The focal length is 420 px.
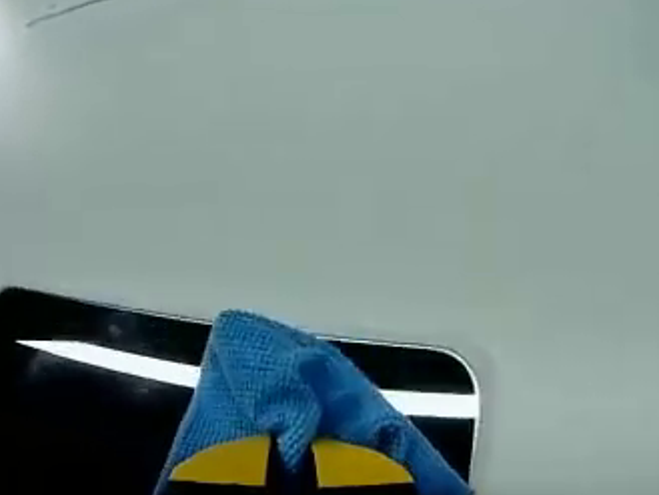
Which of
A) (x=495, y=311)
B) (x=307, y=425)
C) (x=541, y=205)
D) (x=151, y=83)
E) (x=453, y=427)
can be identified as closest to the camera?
(x=307, y=425)

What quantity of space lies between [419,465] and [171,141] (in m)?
0.192

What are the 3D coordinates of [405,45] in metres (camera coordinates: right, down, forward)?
(0.050, -0.121, 0.232)

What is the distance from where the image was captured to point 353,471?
0.090 meters

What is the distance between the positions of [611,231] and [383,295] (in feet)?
0.374

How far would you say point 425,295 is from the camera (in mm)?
157

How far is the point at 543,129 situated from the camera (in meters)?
0.194

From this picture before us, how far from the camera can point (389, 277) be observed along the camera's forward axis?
162 millimetres

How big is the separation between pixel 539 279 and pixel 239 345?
119mm

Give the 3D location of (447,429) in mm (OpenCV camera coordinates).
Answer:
(41, 59, 126)

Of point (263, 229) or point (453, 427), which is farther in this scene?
point (263, 229)

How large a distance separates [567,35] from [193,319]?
0.297m

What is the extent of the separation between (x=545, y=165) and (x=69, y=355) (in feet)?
0.768

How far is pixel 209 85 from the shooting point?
0.230 m

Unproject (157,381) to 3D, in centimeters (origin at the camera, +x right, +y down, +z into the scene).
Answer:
(-6.4, 5.1, 14.3)

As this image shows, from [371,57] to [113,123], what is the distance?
0.161m

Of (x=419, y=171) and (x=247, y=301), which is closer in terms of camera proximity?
(x=247, y=301)

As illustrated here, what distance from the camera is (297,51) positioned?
0.780 ft

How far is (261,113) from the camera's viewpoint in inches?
8.36

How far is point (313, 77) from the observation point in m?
0.223

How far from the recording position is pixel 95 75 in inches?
10.10

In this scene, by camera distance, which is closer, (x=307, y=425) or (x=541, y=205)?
(x=307, y=425)

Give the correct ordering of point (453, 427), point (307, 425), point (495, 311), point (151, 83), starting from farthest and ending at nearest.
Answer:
point (151, 83), point (495, 311), point (453, 427), point (307, 425)
